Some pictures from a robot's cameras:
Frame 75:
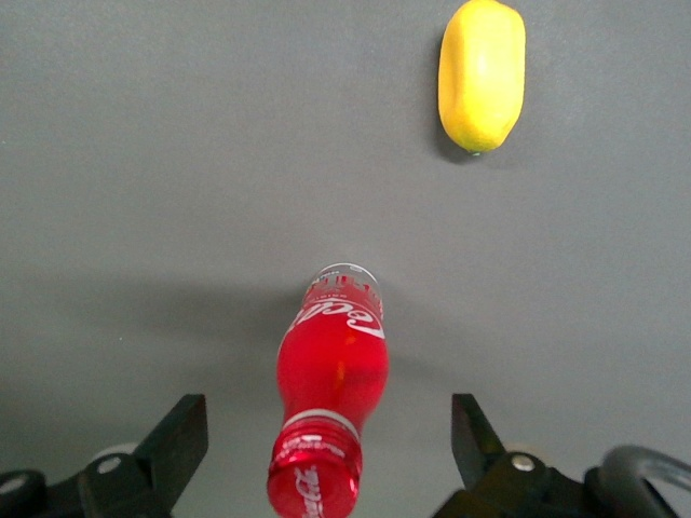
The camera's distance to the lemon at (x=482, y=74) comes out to 22 cm.
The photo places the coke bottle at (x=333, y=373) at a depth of 16 cm.
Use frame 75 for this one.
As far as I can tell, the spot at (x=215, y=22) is 26 cm from the camera.
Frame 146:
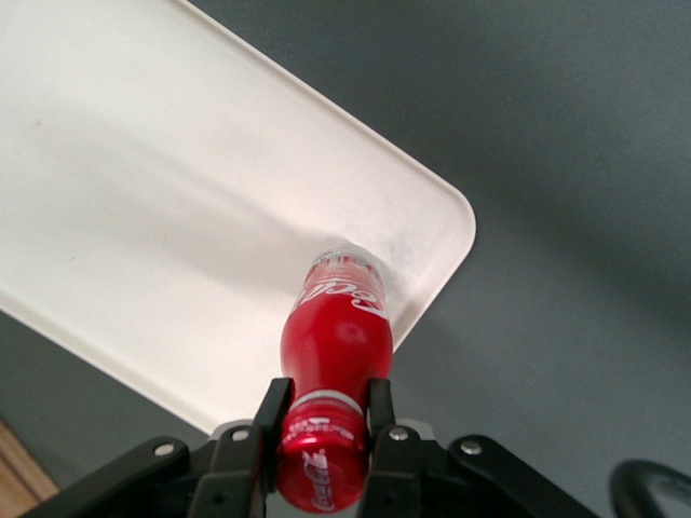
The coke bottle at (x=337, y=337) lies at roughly 16 cm from the camera.
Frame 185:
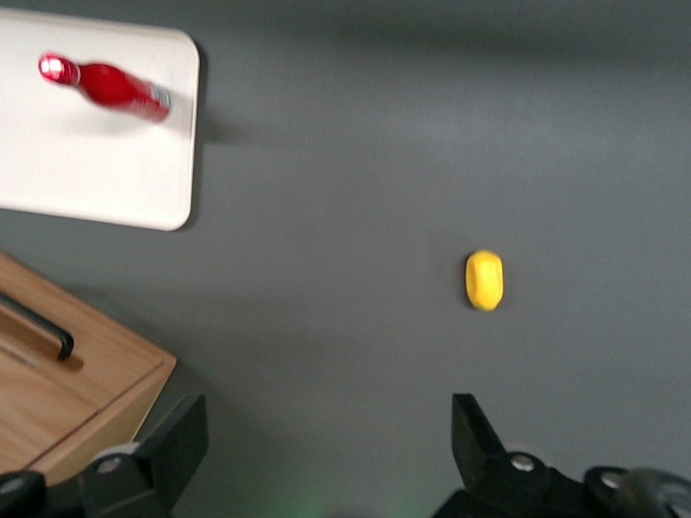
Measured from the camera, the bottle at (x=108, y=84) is 45 cm away.
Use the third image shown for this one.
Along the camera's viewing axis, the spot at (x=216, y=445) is 67 cm out.
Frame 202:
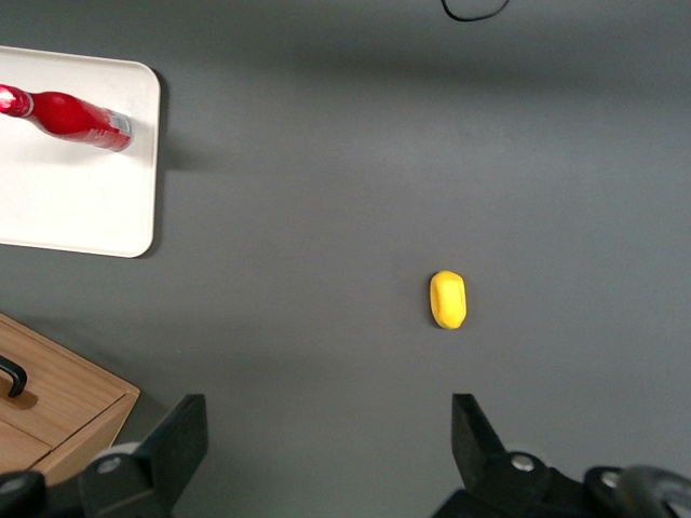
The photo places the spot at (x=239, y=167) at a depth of 58 cm.
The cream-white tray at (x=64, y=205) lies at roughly 59 cm from the camera.
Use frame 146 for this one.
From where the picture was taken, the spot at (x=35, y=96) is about 29 cm away.
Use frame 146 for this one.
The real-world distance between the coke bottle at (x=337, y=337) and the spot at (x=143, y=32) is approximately 26 cm.
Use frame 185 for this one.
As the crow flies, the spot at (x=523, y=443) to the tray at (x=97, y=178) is 75 cm.
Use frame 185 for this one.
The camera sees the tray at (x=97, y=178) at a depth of 60 cm.
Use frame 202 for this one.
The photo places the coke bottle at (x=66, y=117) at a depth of 45 cm.
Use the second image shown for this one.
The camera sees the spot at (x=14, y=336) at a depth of 33 cm.
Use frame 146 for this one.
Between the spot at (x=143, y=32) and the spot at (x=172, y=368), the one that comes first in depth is the spot at (x=143, y=32).
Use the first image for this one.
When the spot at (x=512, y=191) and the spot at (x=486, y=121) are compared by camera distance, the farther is the spot at (x=512, y=191).
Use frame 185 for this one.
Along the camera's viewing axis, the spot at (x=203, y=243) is 61 cm out.
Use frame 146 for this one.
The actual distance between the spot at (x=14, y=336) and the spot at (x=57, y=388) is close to 5 cm.
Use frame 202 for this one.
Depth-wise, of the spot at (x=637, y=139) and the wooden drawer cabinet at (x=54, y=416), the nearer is the wooden drawer cabinet at (x=54, y=416).
